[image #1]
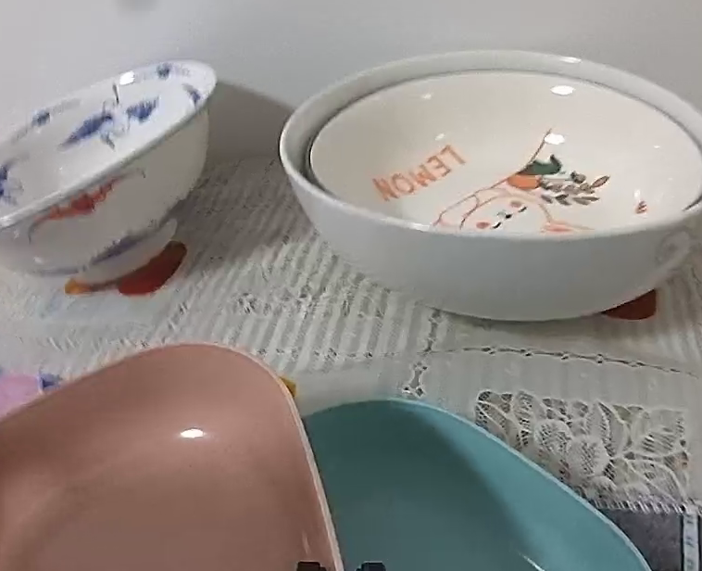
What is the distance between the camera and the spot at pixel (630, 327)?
Somewhere near 8.8 inches.

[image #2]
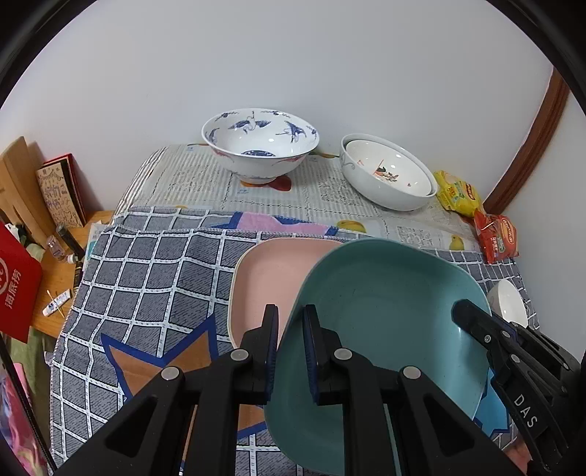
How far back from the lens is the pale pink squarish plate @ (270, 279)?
Depth: 9.7 inches.

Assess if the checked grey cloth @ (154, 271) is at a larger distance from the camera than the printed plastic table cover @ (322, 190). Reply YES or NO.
NO

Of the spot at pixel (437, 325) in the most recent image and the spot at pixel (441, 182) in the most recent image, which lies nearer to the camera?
The closer one is the spot at pixel (437, 325) in the most recent image.

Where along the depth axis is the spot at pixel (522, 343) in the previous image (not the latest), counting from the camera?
The depth is 8.7 inches.

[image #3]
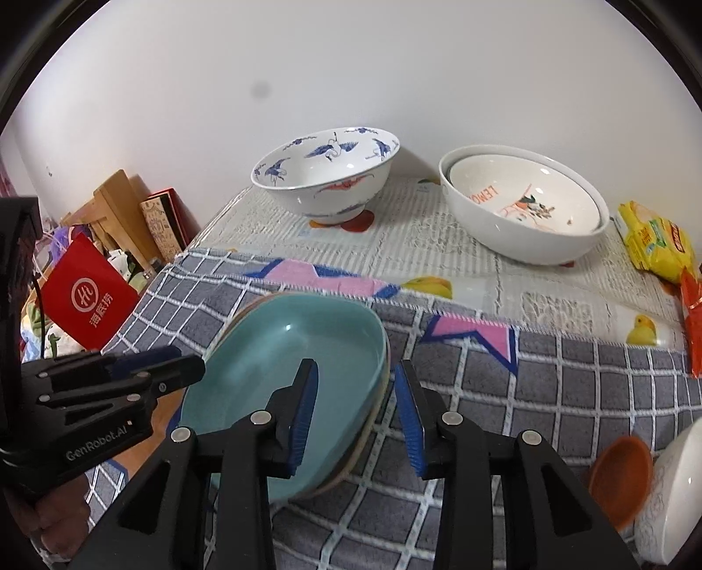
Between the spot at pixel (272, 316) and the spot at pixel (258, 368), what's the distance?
1.7 inches or so.

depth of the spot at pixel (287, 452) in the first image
Maybe 5.5 inches.

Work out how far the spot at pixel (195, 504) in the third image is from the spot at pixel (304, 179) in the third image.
15.1 inches

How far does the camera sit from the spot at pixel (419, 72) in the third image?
Close to 9.8 inches.

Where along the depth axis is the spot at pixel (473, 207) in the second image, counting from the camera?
Roughly 15.6 inches from the viewpoint.

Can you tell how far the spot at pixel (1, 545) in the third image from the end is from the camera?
I'd estimate 6.0 inches.

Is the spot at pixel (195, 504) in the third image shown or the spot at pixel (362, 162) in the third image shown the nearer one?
The spot at pixel (195, 504) in the third image shown is closer.

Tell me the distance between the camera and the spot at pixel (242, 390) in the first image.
I'd say 6.2 inches.

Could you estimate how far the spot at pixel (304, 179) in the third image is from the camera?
13.9 inches, roughly.

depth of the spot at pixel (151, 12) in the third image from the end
That's 13.5 inches.

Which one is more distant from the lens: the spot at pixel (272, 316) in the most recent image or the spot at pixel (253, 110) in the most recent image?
That's the spot at pixel (253, 110) in the most recent image.

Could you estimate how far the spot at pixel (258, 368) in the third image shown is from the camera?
7.8 inches from the camera.

